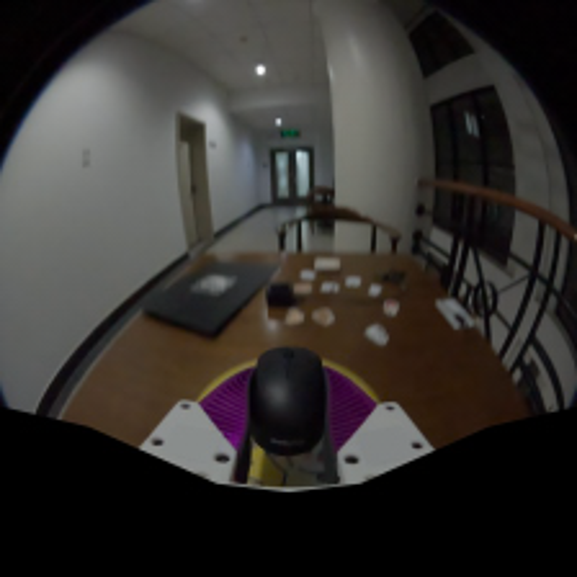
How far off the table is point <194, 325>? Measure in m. 0.015 metres
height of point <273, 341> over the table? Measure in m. 0.000 metres
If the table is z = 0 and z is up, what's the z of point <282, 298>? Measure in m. 0.020 metres
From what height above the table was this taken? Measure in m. 0.231 metres
